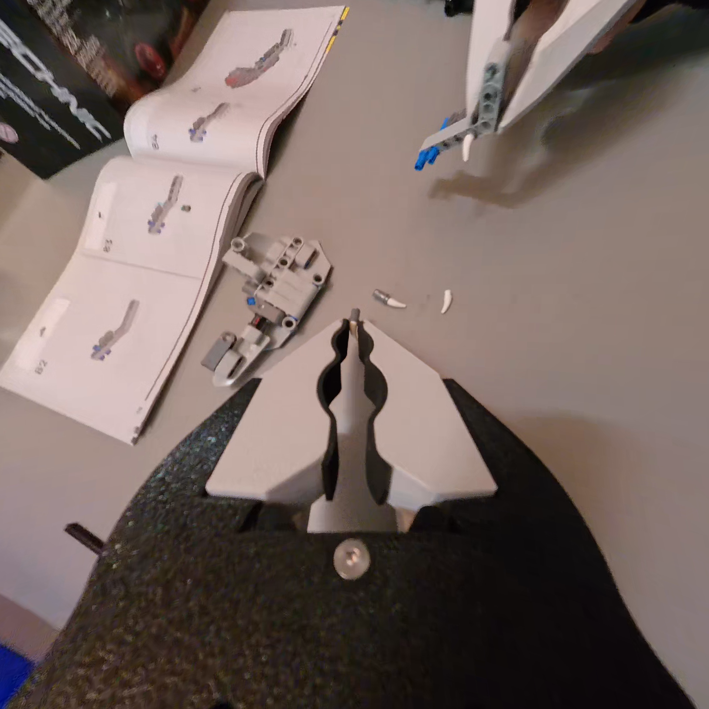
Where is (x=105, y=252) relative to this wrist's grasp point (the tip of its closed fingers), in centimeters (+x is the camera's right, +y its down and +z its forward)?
(-18.1, -6.0, 6.4)

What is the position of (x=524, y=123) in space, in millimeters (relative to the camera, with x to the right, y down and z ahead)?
(111, -151, 194)

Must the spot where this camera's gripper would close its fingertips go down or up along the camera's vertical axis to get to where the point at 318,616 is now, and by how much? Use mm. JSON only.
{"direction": "down", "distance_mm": 53}

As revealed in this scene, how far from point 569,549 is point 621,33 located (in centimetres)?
32.6

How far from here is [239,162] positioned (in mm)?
217

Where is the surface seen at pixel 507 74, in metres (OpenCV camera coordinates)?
(0.059, -0.109, 0.115)

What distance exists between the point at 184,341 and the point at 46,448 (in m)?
0.106

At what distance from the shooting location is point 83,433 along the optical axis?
0.180 meters

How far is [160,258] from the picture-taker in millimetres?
204

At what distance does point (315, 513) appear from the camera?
147 millimetres

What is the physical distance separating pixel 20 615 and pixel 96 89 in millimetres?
350

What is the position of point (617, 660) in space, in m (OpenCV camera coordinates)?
(0.037, 0.043, 0.042)

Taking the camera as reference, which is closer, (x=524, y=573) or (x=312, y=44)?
(x=524, y=573)

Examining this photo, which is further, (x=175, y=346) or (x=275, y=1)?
(x=275, y=1)

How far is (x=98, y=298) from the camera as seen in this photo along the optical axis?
208 mm

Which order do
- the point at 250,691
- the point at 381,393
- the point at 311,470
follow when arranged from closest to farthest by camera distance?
the point at 250,691, the point at 311,470, the point at 381,393

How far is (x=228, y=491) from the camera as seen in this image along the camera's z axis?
0.210 ft

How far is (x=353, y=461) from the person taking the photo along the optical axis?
15.1 centimetres

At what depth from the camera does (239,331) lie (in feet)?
0.605

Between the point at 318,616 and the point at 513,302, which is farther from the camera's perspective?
the point at 513,302

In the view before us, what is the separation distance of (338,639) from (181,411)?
16.6 cm

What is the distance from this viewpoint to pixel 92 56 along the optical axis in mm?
224

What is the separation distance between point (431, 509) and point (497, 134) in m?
0.235

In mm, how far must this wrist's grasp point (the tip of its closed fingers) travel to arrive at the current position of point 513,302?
87

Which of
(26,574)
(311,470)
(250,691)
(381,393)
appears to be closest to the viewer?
(250,691)

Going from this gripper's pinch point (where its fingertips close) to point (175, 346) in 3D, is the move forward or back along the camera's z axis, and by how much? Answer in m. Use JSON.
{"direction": "forward", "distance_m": 0.032}

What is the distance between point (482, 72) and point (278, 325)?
0.487ft
